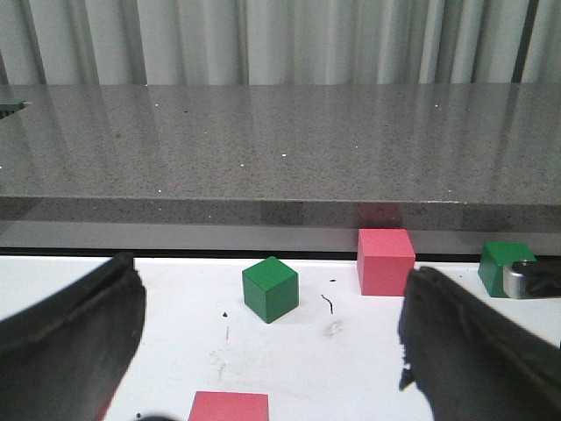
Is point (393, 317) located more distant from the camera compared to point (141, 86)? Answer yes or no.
No.
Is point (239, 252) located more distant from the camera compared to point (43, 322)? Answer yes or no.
Yes.
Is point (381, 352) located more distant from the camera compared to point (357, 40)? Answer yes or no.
No.
